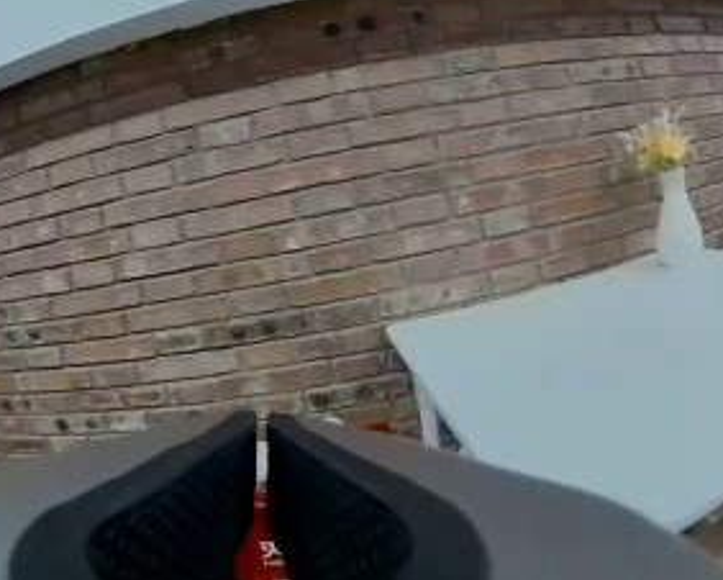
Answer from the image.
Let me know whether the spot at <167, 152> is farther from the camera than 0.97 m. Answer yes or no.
no
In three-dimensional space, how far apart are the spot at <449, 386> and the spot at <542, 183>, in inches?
21.2 in
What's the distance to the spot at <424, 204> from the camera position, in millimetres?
798 mm
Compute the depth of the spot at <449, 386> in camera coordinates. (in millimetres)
540 mm
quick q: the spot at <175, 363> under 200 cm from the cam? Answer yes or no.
yes
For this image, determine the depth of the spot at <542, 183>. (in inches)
32.8 in
